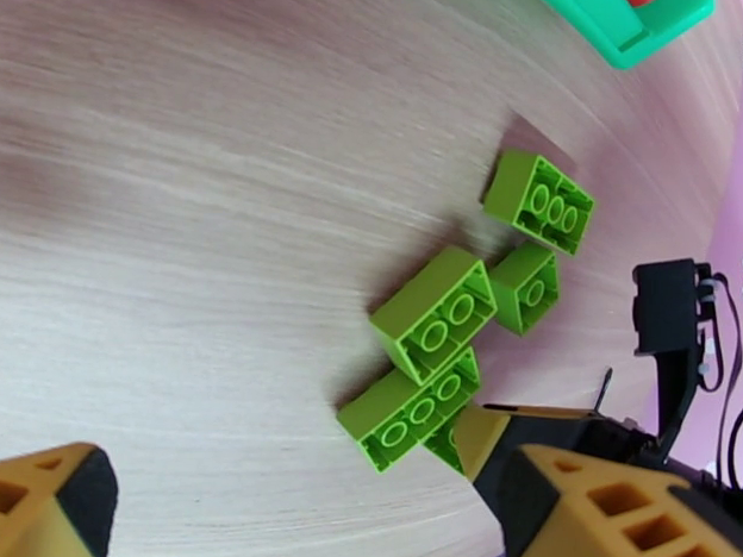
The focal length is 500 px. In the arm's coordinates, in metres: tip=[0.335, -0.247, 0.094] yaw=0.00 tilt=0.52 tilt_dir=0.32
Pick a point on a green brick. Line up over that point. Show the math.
Green brick: pixel (442, 306)
Where the gripper would land: (186, 307)
Offset right in the image ≈ 0.097 m
Offset up in the image ≈ -0.015 m
Image right, in the arm's axes = (cos(yaw), sin(yaw)) = (cos(0.00), sin(0.00)) = (1.000, 0.000)
Image up, in the arm's axes = (-sin(yaw), cos(yaw)) = (0.000, 1.000)
Move = offset right × image right + offset up × image up = 0.097 × (1.000, 0.000) + (-0.015) × (0.000, 1.000) = (0.097, -0.015) m
New position = tip + move = (0.335, -0.247) + (0.097, -0.015) = (0.432, -0.262) m
Length of the move = √(0.097² + (-0.015)²) = 0.098 m
Lined up before moving (within 0.02 m)? 0.098 ≥ 0.02, so no
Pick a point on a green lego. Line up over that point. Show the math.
Green lego: pixel (395, 414)
Where the gripper would land: (186, 307)
Offset right in the image ≈ 0.078 m
Offset up in the image ≈ -0.062 m
Image right, in the arm's axes = (cos(yaw), sin(yaw)) = (cos(0.00), sin(0.00)) = (1.000, 0.000)
Image up, in the arm's axes = (-sin(yaw), cos(yaw)) = (0.000, 1.000)
Move = offset right × image right + offset up × image up = 0.078 × (1.000, 0.000) + (-0.062) × (0.000, 1.000) = (0.078, -0.062) m
New position = tip + move = (0.335, -0.247) + (0.078, -0.062) = (0.413, -0.309) m
Length of the move = √(0.078² + (-0.062)²) = 0.100 m
Lined up before moving (within 0.02 m)? 0.100 ≥ 0.02, so no
